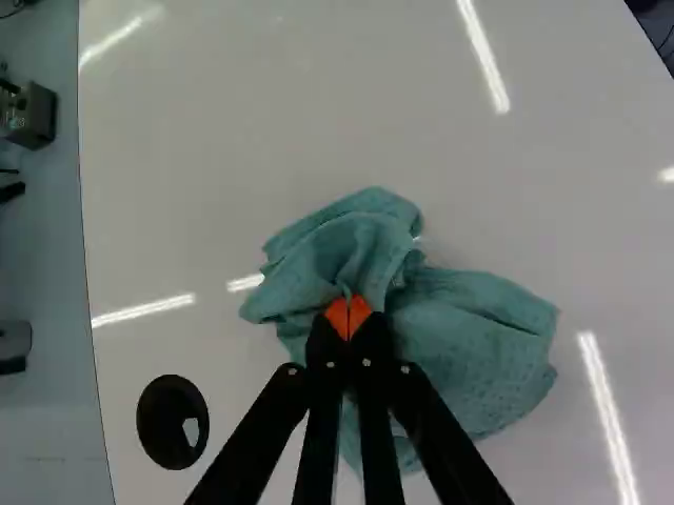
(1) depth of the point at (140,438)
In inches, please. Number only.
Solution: 9.6
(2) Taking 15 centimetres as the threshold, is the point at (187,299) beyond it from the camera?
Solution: yes
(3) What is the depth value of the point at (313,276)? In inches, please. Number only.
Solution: 6.4
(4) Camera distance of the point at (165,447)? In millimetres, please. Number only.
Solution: 235
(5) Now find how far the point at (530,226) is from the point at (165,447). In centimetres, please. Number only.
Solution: 37.6
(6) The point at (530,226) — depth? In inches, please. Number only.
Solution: 7.6
